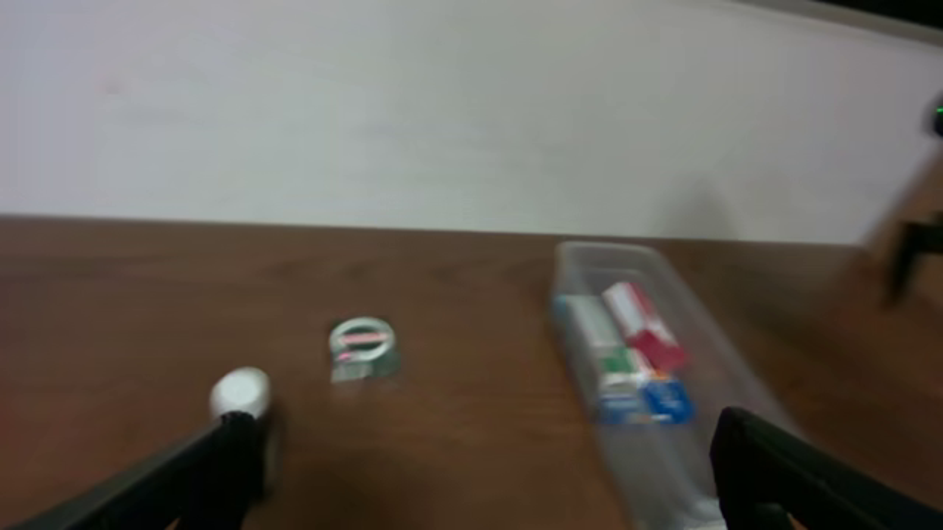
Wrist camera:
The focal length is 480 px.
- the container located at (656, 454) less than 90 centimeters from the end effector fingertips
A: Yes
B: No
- A
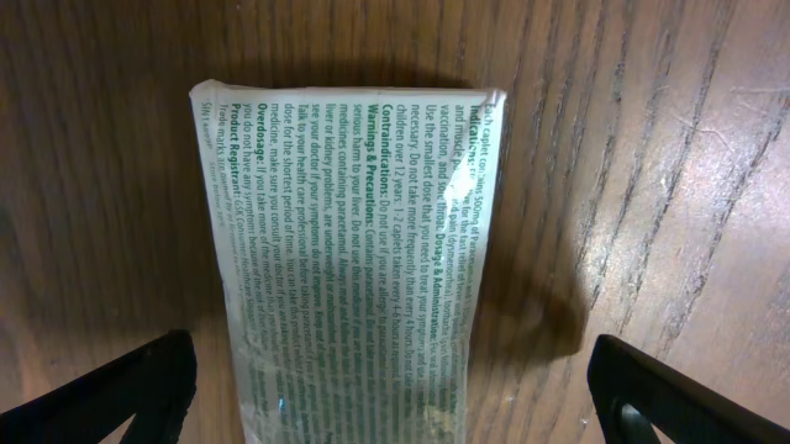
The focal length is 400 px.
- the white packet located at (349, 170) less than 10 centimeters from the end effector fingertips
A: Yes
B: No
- A
